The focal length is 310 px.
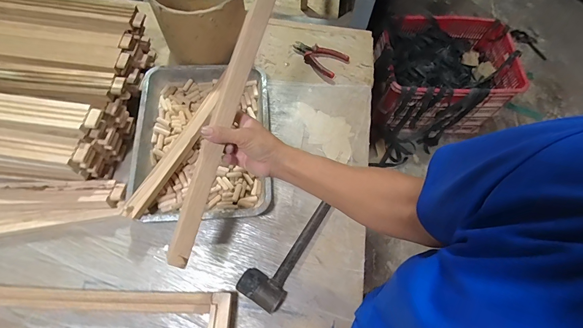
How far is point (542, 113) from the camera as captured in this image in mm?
1737

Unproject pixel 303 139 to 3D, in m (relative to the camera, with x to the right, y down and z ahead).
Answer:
(0.028, -0.060, 0.763)

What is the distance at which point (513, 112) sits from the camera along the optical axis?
169.7 cm

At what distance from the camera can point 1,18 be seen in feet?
2.27

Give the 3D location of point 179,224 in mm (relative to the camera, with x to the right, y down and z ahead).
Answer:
(-175, 95, 488)

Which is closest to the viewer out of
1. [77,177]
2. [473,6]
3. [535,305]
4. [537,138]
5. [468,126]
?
[535,305]

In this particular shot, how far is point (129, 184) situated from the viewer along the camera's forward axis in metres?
0.64

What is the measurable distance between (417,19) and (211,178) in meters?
1.38

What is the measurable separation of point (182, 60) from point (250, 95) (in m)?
0.19

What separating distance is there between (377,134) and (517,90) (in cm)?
63.3

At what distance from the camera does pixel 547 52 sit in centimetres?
196.8

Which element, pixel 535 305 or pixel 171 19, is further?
pixel 171 19

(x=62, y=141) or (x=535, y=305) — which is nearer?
(x=535, y=305)

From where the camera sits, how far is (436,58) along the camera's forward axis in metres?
1.55

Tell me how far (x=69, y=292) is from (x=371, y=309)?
0.55m

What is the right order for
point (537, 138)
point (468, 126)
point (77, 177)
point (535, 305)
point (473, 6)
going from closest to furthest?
point (535, 305), point (537, 138), point (77, 177), point (468, 126), point (473, 6)

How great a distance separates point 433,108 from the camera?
144.4cm

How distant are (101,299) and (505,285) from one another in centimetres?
63.2

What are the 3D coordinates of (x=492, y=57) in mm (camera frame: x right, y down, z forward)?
(1042, -553, 1619)

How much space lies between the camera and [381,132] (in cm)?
165.6

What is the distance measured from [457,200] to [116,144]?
662 millimetres

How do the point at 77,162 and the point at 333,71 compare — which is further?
the point at 333,71

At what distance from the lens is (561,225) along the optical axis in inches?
7.49
